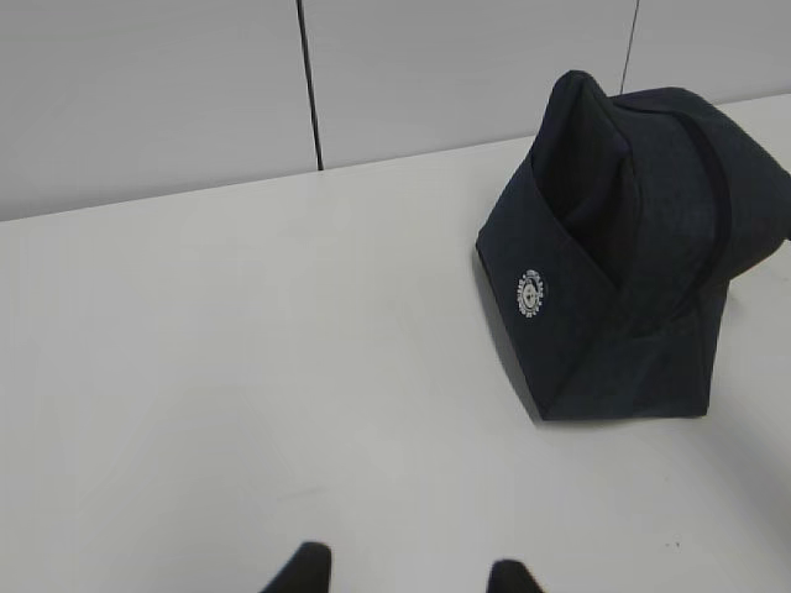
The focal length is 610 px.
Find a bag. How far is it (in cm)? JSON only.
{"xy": [624, 260], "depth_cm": 35.9}
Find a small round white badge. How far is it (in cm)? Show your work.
Pixel: (532, 295)
Endpoints: (530, 269), (530, 318)
Apparent size = 318 - 269 = 49 px
Actual size ~ 3.5 cm
Depth = focal length * actual size / apparent size = 610 * 3.5 / 49 = 43.6 cm
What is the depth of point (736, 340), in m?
0.48
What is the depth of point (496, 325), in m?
0.50
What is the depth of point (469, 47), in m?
0.67
